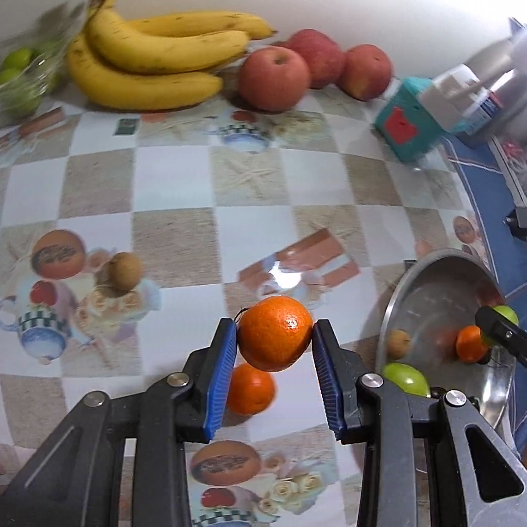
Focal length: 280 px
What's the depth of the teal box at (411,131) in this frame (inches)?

roughly 10.9 inches

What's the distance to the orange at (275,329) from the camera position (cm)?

roughly 11.8 centimeters

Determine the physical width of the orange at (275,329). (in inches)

roughly 1.4 inches

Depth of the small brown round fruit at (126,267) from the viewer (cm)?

roughly 17.0 centimeters

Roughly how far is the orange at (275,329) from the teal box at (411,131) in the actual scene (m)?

roughly 0.284 meters

